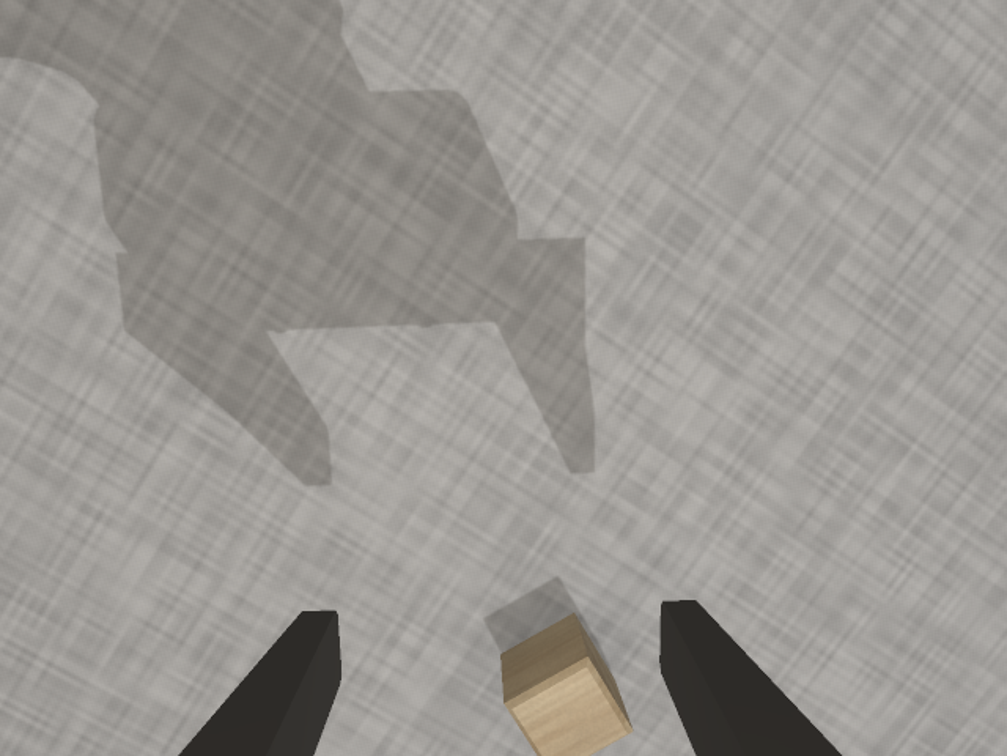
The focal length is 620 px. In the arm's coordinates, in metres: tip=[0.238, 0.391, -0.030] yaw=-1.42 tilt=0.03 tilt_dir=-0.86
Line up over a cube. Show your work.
Cube: at (562, 692)
Where the gripper would land: (493, 537)
Error right in the picture ~ 0.016 m
Error up in the picture ~ -0.031 m
Picture right, in the arm's axes = (cos(yaw), sin(yaw)) = (cos(-1.42), sin(-1.42)) = (0.150, -0.989)
Picture up, in the arm's axes = (-sin(yaw), cos(yaw)) = (0.989, 0.150)
Move = error right * picture right + error up * picture up = 0.016 * (0.150, -0.989) + (-0.031) * (0.989, 0.150) = (-0.028, -0.020) m
Target = tip + move = (0.238, 0.391) + (-0.028, -0.020) = (0.210, 0.371) m
Distance to move = sqrt((-0.028)**2 + (-0.020)**2) = 0.034 m
Lined up before moving (within 0.02 m)? 0.034 >= 0.02, so no
